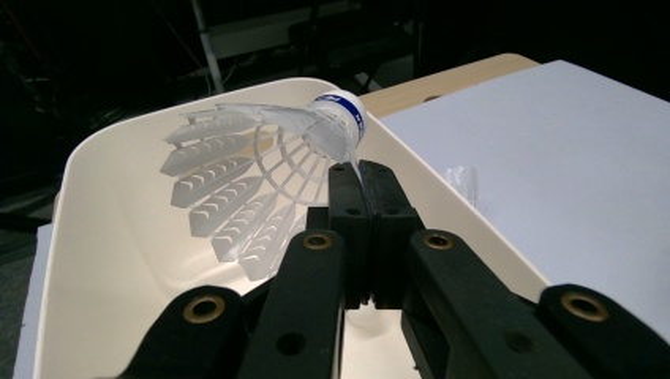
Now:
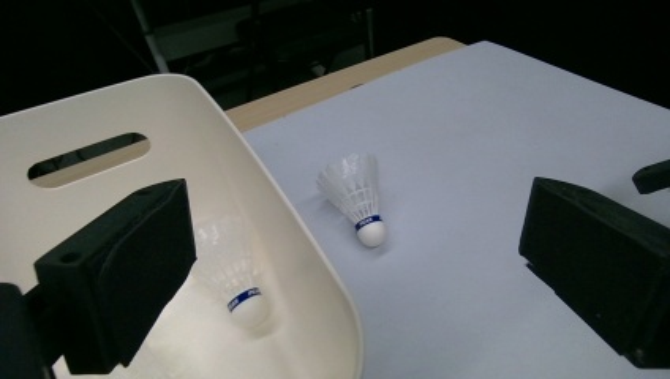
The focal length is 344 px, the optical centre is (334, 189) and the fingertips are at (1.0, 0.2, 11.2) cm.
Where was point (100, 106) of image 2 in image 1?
[252, 102]
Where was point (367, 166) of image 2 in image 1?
[470, 179]
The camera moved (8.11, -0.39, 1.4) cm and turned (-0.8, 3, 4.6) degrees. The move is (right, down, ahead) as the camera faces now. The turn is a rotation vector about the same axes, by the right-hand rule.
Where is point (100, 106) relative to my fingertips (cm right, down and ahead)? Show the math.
Match in image 1: (252, 102)
Lens distortion: small
With the camera's turn undone = (252, 102) rotated by (0.8, -3, -4.6) degrees = (225, 103)
Parallax in x = 225 - 100 = 125 px
Pixels from centre = 225 - 334 = -109 px
Depth = (focal length * move right - pixels from centre * move ahead) / parallax = (344 * 8.11 - (-109) * 1.4) / 125 = (2789.84 - (-152.6)) / 125 = 2942.44 / 125 = 23.5 cm
Right of the camera ~ -16.2 cm
Down from the camera ~ -5.7 cm
Offset = (right, down, depth) - fingertips = (-16.2, -5.7, 23.5) - (1.0, 0.2, 11.2) = (-17.2, -5.9, 12.3) cm
Between the fingers? no
